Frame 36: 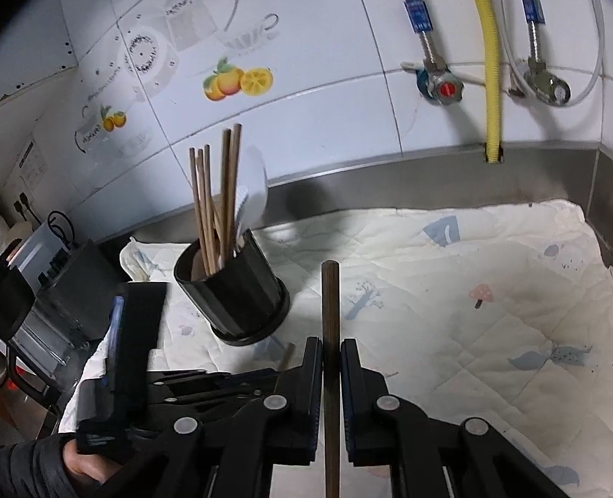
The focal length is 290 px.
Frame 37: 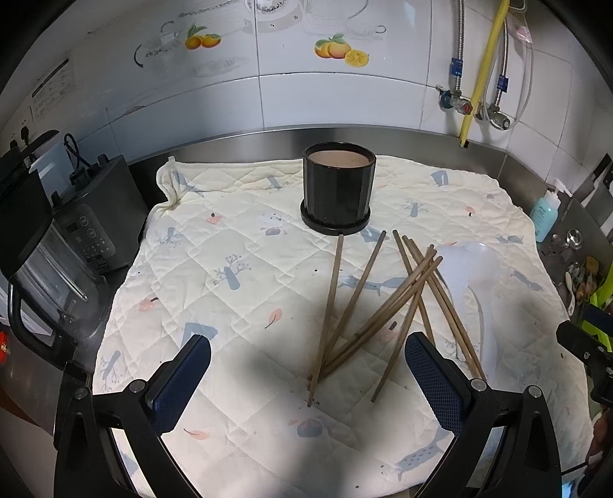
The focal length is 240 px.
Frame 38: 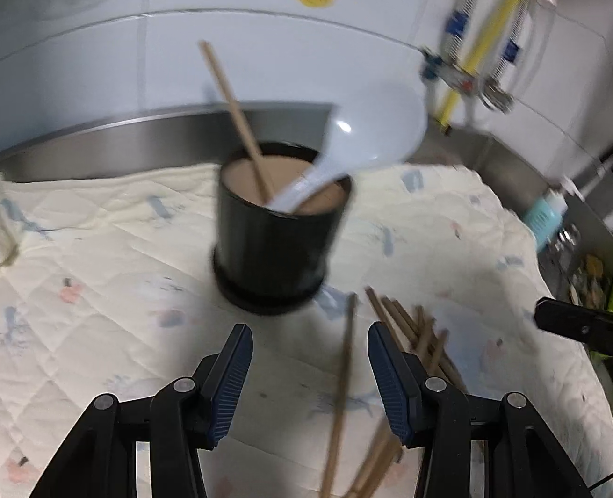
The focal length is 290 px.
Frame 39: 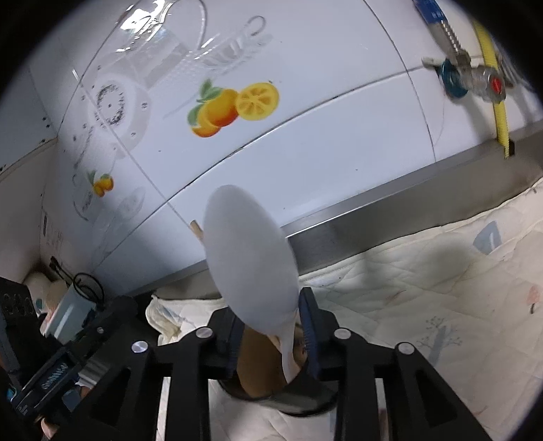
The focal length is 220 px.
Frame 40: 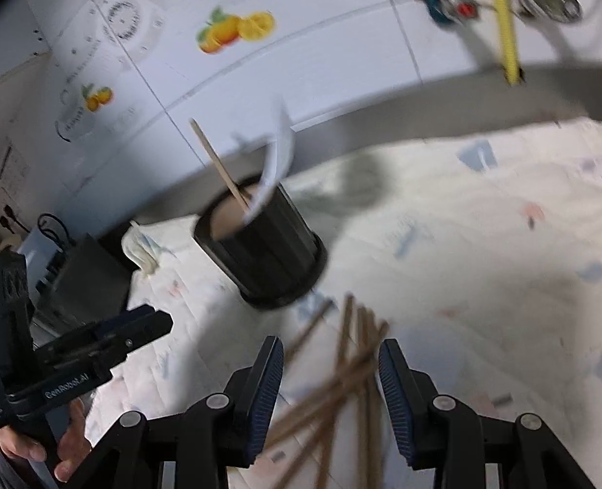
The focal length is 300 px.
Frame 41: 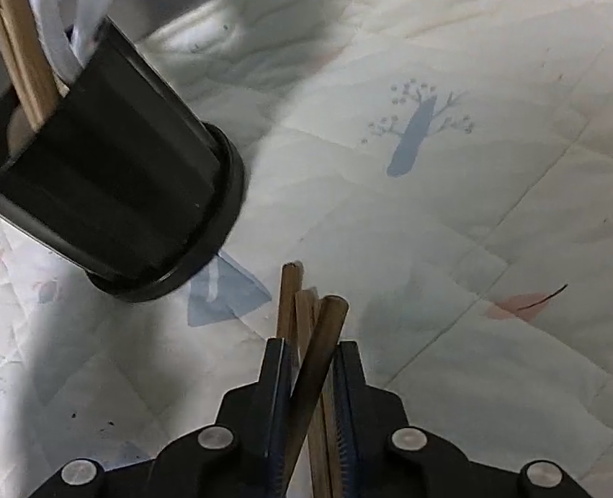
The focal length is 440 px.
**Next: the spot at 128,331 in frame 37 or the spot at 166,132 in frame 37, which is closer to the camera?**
The spot at 128,331 in frame 37

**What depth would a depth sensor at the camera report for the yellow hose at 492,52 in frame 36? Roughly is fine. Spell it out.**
Two hundred fifteen millimetres

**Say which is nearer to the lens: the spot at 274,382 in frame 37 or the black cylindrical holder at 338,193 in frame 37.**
The spot at 274,382 in frame 37

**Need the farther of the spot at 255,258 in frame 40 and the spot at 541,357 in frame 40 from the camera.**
The spot at 255,258 in frame 40

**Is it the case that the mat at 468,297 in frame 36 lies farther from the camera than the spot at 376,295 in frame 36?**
No

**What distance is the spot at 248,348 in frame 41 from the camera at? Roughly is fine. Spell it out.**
One hundred eighty-seven millimetres

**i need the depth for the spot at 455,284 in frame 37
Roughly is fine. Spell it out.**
Two hundred seventy-four millimetres

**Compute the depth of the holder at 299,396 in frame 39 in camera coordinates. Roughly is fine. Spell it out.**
One hundred twenty-two millimetres

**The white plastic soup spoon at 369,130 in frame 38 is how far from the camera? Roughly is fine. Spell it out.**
Two hundred three millimetres

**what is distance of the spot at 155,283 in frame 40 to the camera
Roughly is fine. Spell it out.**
Five hundred one millimetres

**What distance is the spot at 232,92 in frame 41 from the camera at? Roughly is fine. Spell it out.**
Two hundred seventy-two millimetres

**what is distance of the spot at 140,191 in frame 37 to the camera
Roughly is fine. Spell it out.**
Three hundred ninety millimetres

